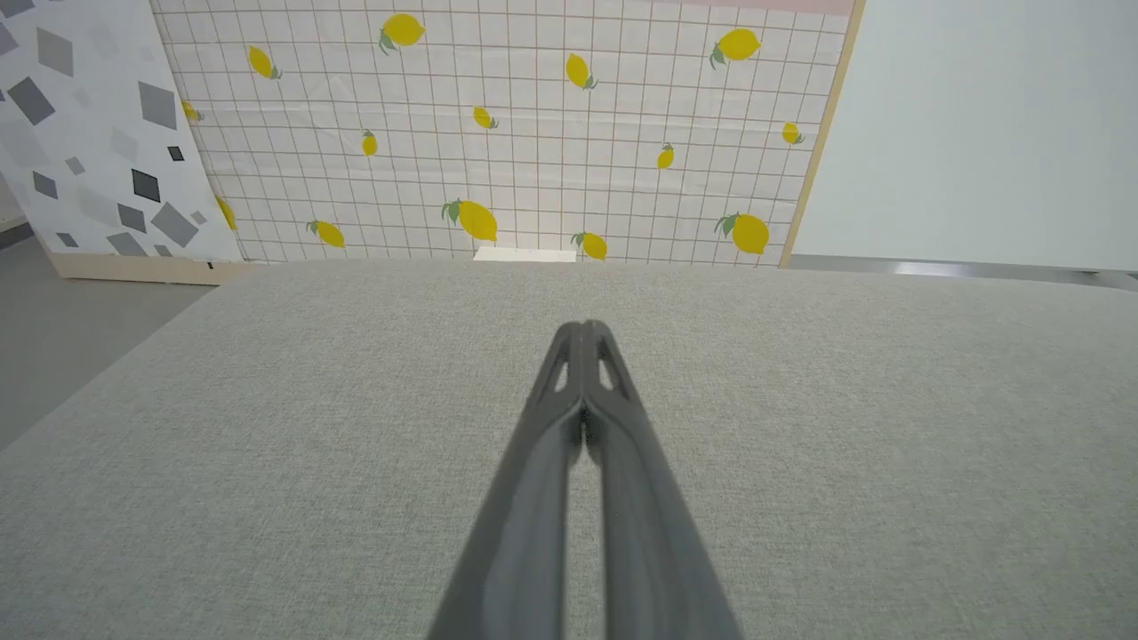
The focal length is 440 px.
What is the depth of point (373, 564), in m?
0.184
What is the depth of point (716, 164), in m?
0.845
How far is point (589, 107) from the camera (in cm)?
80.1
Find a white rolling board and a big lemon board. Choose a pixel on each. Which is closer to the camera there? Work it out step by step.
White rolling board: pixel (978, 170), depth ≈ 99.9 cm
Big lemon board: pixel (456, 127), depth ≈ 82.8 cm
Depths: 82.8 < 99.9
Answer: big lemon board
